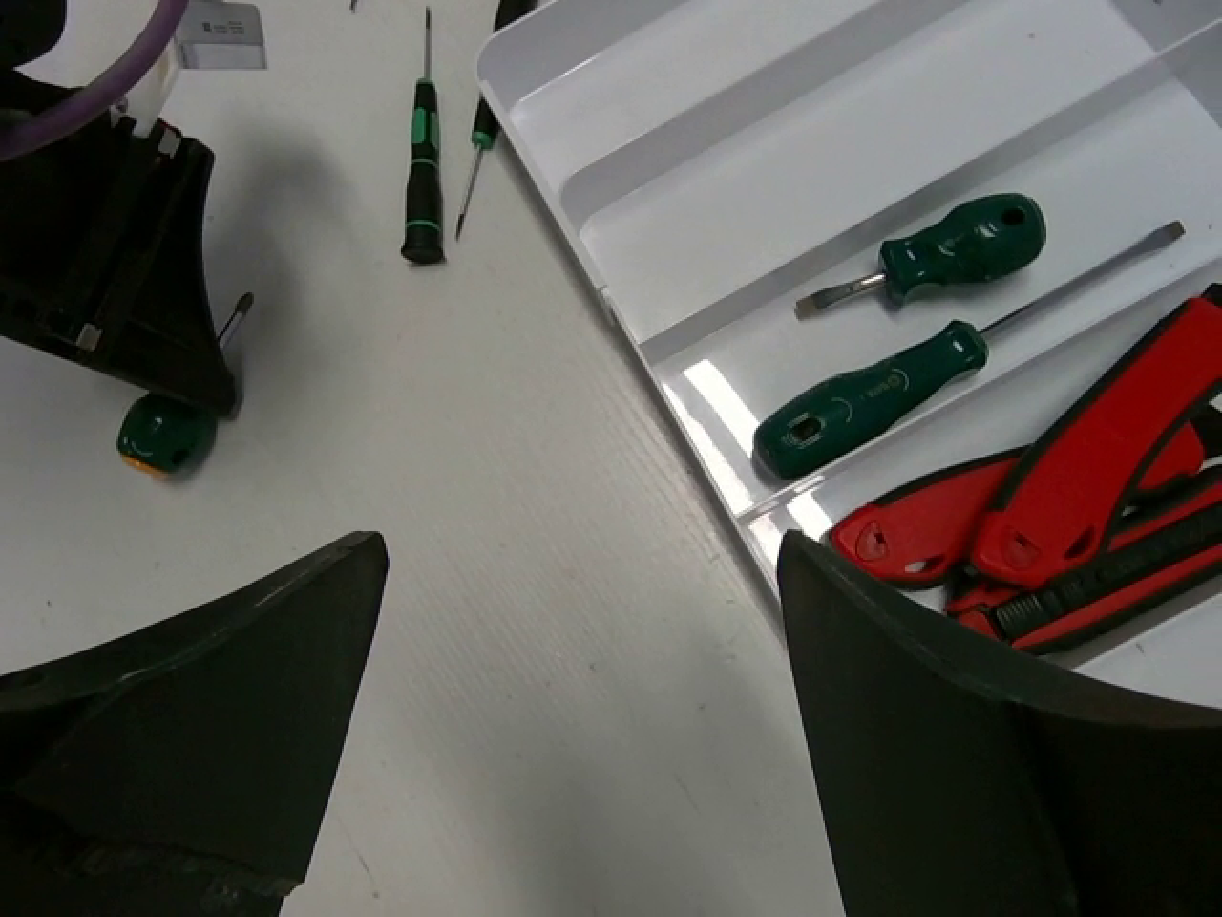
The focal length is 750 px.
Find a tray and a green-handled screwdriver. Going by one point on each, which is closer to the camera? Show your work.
Tray: pixel (722, 153), depth ≈ 34.5 cm
Green-handled screwdriver: pixel (850, 409), depth ≈ 28.5 cm
Comparison: 28.5 < 34.5
Answer: green-handled screwdriver
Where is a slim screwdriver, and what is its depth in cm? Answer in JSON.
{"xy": [422, 228], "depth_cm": 35.1}
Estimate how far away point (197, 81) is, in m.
0.411
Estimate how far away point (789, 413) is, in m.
0.289
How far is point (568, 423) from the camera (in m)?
0.337
